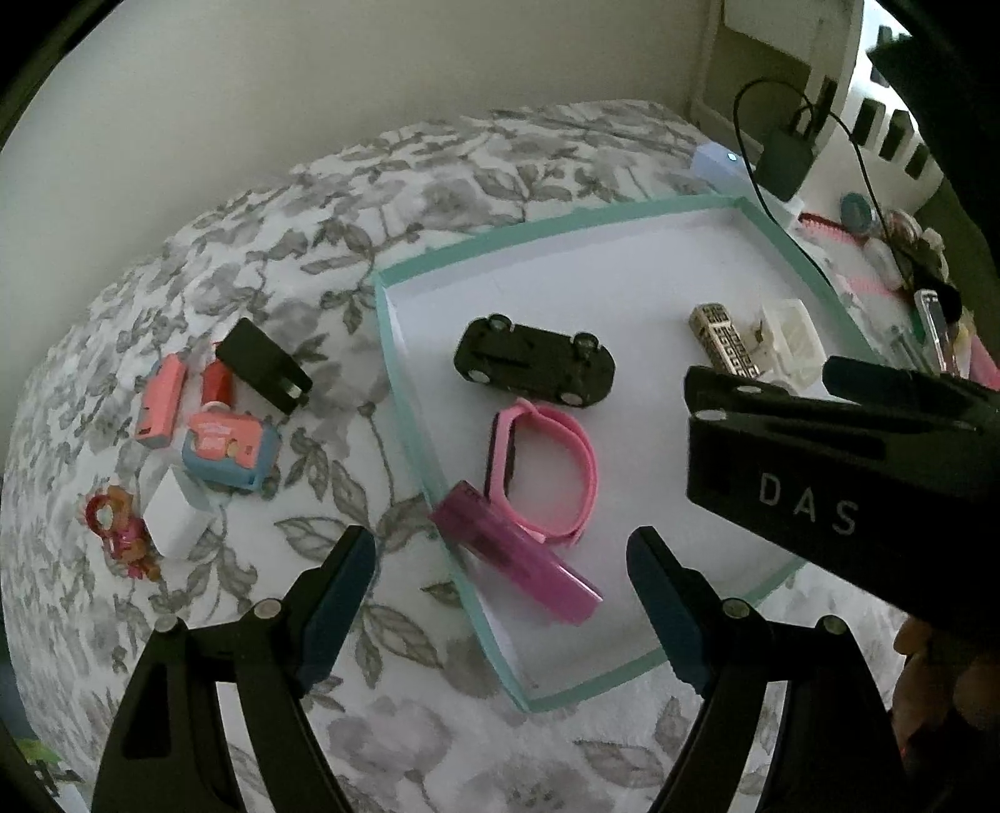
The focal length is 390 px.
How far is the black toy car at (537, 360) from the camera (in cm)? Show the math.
Real size: about 7.3 cm
Opposite edges: (459, 344), (613, 376)
Size in the image = sqrt((613 - 459)^2 + (376 - 344)^2) = 157 px
Depth = focal length * real size / size in the image = 390 * 7.3 / 157 = 18.1 cm
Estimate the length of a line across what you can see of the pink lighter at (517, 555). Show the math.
Real size: about 1.8 cm
Opposite edges: (503, 573), (532, 538)
Size in the image = sqrt((532 - 503)^2 + (573 - 538)^2) = 45 px
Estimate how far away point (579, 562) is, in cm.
16.1
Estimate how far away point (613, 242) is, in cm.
23.2
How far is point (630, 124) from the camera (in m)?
0.319
